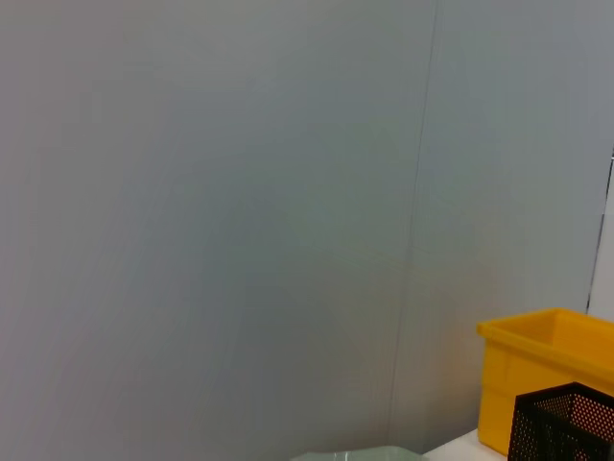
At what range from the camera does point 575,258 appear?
30.07 inches

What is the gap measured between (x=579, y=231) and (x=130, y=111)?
2.019 feet

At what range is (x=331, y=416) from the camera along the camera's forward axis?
0.52 meters

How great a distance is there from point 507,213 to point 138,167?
41.8 centimetres

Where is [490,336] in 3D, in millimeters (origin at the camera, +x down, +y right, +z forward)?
(95, 175, 540)

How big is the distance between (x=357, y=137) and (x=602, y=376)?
0.882 feet

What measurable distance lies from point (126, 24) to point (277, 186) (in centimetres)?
15.4

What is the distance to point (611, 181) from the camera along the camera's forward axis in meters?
0.78

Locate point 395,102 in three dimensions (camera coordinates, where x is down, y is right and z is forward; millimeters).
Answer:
(-111, 81, 497)

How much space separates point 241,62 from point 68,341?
0.704 ft

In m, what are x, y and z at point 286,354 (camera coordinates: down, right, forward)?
(0.100, -0.012, 0.479)

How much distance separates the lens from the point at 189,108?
387mm

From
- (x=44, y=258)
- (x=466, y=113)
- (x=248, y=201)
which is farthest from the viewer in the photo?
(x=466, y=113)

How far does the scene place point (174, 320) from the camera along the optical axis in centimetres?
41.0

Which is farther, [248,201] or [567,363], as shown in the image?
[567,363]

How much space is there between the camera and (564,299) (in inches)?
30.12

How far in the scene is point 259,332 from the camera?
1.501 feet

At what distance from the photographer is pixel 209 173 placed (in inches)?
15.94

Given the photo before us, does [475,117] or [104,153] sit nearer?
[104,153]

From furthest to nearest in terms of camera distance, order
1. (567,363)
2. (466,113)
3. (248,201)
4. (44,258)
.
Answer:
(466,113)
(567,363)
(248,201)
(44,258)

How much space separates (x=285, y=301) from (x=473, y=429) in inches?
12.63

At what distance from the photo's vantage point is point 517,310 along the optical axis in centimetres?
68.4

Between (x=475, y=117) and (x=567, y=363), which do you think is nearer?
(x=567, y=363)
